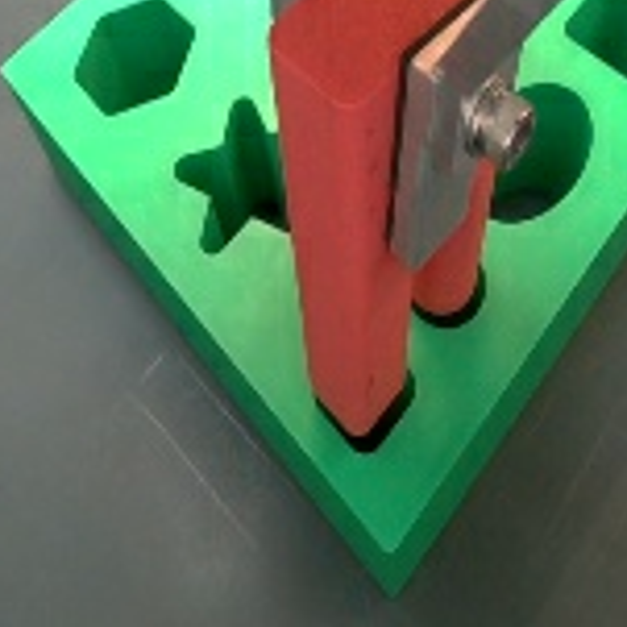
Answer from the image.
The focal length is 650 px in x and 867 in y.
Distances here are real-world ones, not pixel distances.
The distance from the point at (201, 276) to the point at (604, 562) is 16.2 centimeters.
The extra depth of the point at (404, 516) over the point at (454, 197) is 5.4 centimeters.
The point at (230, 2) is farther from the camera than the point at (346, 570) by 4.8 centimeters.
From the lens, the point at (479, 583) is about 22.9 centimeters away.
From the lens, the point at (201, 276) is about 23.3 centimeters away.
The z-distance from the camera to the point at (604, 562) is 22.7 centimeters.
